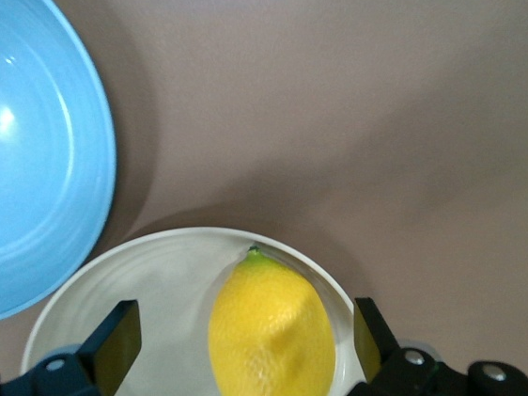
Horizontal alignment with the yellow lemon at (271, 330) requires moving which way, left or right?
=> right
